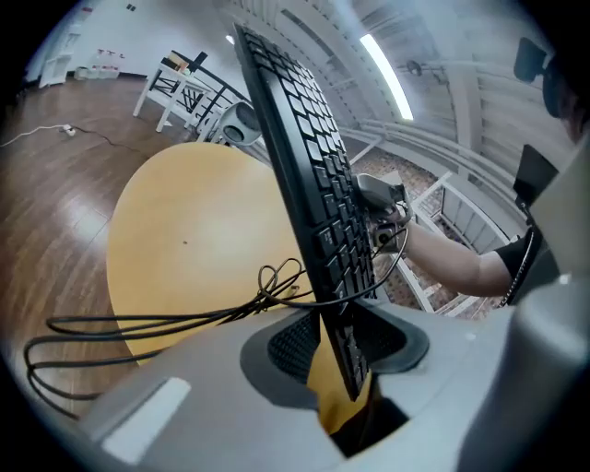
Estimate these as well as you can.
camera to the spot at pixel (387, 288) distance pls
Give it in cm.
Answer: I'd estimate 150.7cm.
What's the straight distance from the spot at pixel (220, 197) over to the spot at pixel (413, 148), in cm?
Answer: 331.1cm
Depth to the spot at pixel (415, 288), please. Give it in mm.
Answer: Approximately 876mm.
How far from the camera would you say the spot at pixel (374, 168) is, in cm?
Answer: 251.0cm.
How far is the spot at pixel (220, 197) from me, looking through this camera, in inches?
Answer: Maybe 10.9in.
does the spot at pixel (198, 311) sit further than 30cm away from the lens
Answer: No
